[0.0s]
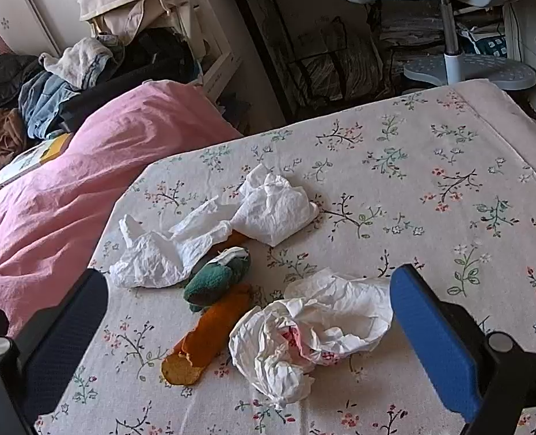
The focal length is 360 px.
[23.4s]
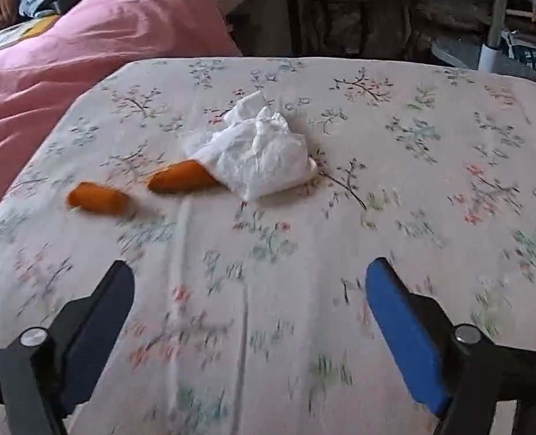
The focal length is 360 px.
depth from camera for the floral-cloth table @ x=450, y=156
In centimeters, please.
It's roughly 23.6 cm from the lens.
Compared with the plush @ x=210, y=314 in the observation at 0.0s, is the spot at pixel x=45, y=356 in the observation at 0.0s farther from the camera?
no
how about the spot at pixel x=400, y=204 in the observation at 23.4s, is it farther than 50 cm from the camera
no
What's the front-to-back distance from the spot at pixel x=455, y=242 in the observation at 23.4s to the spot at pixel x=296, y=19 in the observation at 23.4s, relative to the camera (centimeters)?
Something like 82.6 cm.
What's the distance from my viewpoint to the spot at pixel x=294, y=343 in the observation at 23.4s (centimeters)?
The camera is 17.1 cm from the spot at pixel x=294, y=343 in the observation at 23.4s.
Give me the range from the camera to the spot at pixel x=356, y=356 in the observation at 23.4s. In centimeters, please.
Roughly 16.2 cm.
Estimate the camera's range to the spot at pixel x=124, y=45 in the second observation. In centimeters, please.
The spot at pixel x=124, y=45 in the second observation sits about 40.7 cm away.
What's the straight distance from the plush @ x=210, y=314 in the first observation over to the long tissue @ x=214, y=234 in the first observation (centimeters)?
Estimated: 7.6 cm.
